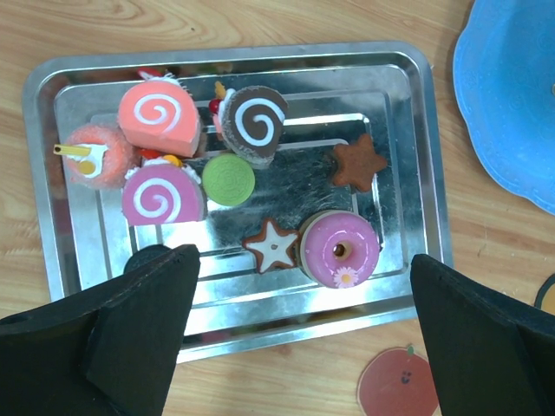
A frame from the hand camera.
How far must the end effector move forward until its tips are level with the green disc at column 229, row 179? Reply in plain English.
14.3 cm.
The iced star at column 272, row 245 is on the left or the right of the end effector? Reply in plain English.
For the iced star at column 272, row 245, it's left.
On which side, left or right, of the fingers is the brown star at column 358, row 164? Reply in plain English.
I'd say right.
how far is the brown swirl roll at column 255, row 124 off the gripper centerline, left or right? Reply in plain English.
Estimate: 4.2 cm left.
The green disc at column 229, row 179 right of the gripper? Answer yes or no.
No
whats the distance gripper tips -> the steel tray at column 427, row 156
Reply in plain English.
Around 24.5 cm to the steel tray at column 427, row 156.
Work out how far the gripper fingertips are from the pink doughnut at column 339, row 250. Reply in plain English.
I'd put it at 20.3 cm.
What's the approach-axis offset to the brown star at column 358, row 164 from the fingertips? Reply in plain English.
I'd say 16.4 cm.
